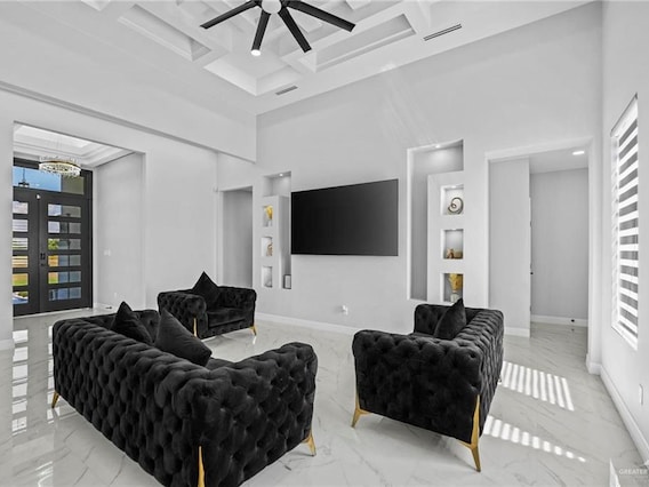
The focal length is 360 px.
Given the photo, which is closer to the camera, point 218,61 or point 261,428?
point 261,428

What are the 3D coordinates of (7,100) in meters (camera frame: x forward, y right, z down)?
(4.40, -3.98, -1.80)

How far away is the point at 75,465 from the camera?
6.62ft

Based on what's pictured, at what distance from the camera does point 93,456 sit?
2.10 m

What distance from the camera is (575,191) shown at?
225 inches

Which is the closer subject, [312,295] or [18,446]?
[18,446]

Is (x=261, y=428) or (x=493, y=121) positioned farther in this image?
(x=493, y=121)

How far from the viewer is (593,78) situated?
372 cm

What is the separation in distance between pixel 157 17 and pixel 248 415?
4269 millimetres

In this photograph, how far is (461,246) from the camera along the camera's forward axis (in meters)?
4.57

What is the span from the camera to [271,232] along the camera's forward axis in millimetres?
6235

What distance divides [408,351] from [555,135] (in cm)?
321

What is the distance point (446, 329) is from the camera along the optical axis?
247 cm

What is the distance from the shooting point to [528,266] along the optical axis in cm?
508

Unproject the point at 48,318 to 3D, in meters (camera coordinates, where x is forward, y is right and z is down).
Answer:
(6.20, -4.86, 1.32)

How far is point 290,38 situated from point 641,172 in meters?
3.73

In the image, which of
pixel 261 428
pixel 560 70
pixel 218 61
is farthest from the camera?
pixel 218 61

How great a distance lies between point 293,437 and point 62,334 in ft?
5.85

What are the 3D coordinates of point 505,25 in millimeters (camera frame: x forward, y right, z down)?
(4026, 2023, -2437)

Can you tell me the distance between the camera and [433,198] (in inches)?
180

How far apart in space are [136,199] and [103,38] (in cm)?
306

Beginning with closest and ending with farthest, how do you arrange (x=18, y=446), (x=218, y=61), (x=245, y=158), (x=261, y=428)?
(x=261, y=428), (x=18, y=446), (x=218, y=61), (x=245, y=158)

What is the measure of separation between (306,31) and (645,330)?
421 cm
